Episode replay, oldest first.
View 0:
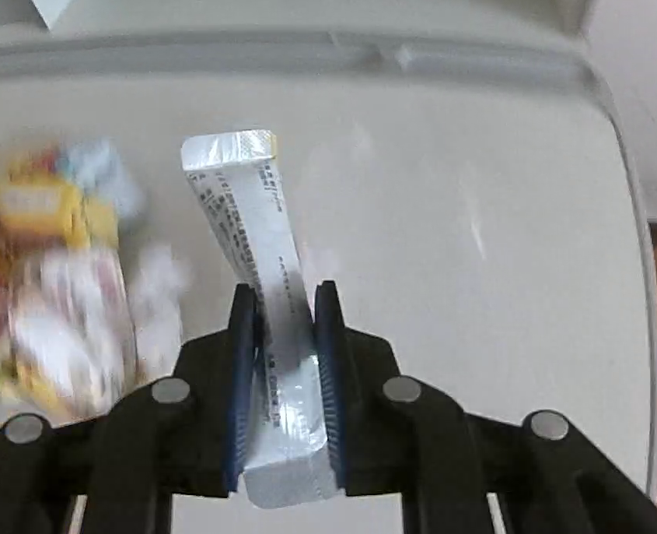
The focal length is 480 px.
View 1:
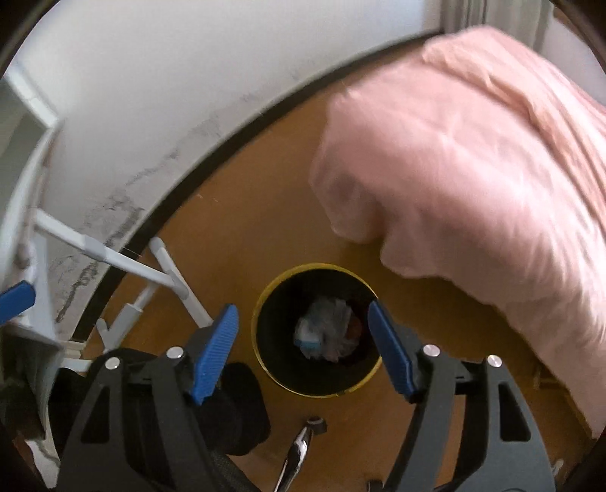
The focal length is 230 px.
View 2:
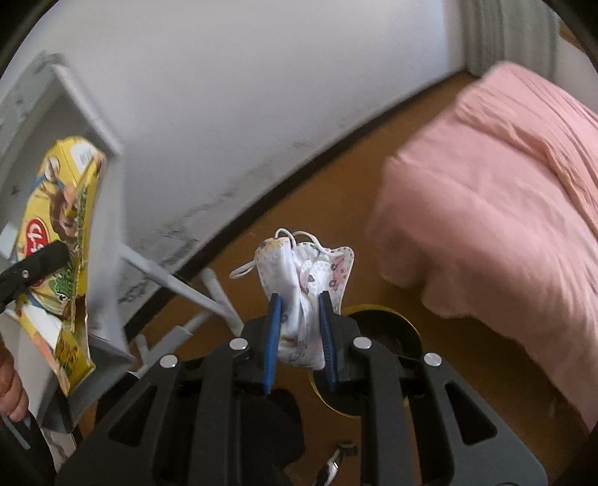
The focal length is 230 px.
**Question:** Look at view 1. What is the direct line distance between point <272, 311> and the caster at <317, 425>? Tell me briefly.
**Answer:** Looks like 34.9 centimeters.

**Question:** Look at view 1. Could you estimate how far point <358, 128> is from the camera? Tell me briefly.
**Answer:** That's 29.3 centimeters.

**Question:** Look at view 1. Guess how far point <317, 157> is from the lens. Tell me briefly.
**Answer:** Roughly 36.8 centimeters.

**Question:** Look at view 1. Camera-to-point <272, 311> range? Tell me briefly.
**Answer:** Maybe 45.3 centimeters.

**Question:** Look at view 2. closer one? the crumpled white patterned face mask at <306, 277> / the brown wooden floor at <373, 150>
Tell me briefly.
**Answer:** The crumpled white patterned face mask, by the look of it.

